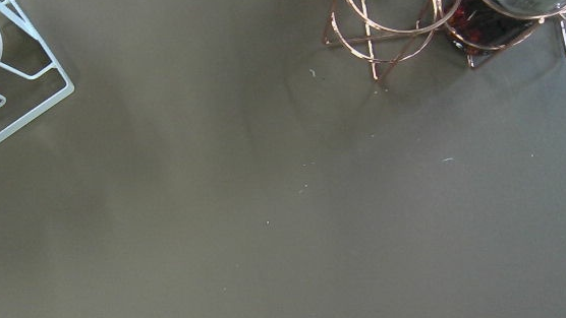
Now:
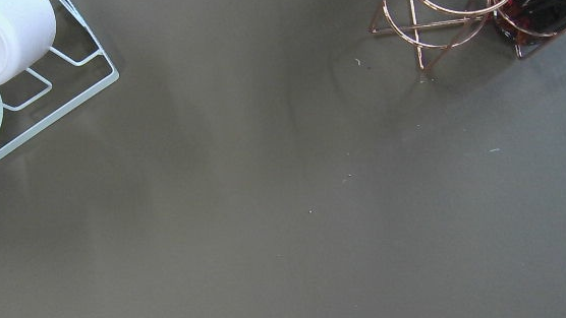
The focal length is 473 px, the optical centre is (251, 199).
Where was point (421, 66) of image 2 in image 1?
[375, 76]
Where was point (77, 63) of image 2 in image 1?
[31, 77]
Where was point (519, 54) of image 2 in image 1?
[471, 64]
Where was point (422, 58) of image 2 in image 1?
[376, 68]
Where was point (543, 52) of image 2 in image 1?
[494, 61]
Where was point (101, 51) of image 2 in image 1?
[54, 64]
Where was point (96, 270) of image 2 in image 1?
[54, 285]
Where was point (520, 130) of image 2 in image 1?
[472, 139]
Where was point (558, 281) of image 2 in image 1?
[509, 288]
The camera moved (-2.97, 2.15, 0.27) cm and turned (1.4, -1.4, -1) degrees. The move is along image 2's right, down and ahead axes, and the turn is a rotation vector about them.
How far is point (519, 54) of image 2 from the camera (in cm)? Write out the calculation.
Match in image 1: (471, 64)
Lens distortion: small
With the camera's turn undone = (471, 64) rotated by (-1.4, 1.4, 1) degrees = (486, 79)
Disparity in x = 486 - 519 = -33 px
Pixels from centre = 486 - 251 = 235 px
Depth = (focal length * move right - pixels from centre * move ahead) / disparity = (473 * (-2.97) - 235 * 0.27) / (-33) = (-1404.81 - 63.45) / (-33) = -1468.26 / (-33) = 44.5 cm
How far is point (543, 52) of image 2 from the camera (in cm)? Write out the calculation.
Match in image 1: (494, 61)
Lens distortion: small
With the camera's turn undone = (494, 61) rotated by (-1.4, 1.4, 1) degrees = (509, 76)
Disparity in x = 509 - 543 = -34 px
Pixels from centre = 509 - 251 = 258 px
Depth = (focal length * move right - pixels from centre * move ahead) / disparity = (473 * (-2.97) - 258 * 0.27) / (-34) = (-1404.81 - 69.66) / (-34) = -1474.47 / (-34) = 43.4 cm
